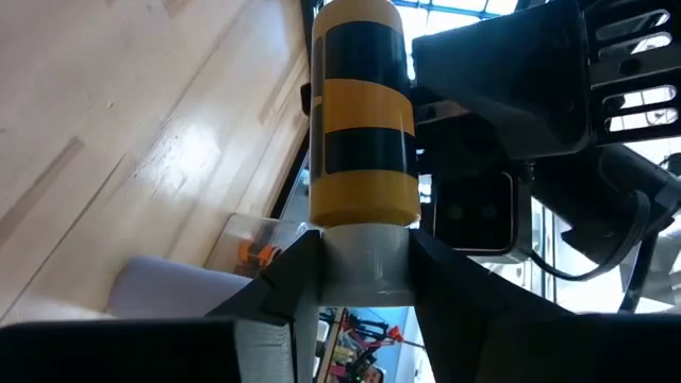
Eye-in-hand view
What's the depth of point x=139, y=113 in this frame?
(A) 455 mm
(B) 285 mm
(C) 178 mm
B
Which one is deeper in the image, point x=516, y=123 or point x=242, y=367?
(A) point x=516, y=123
(B) point x=242, y=367
A
point x=253, y=234 further than 400 mm from cam
(A) No
(B) Yes
B
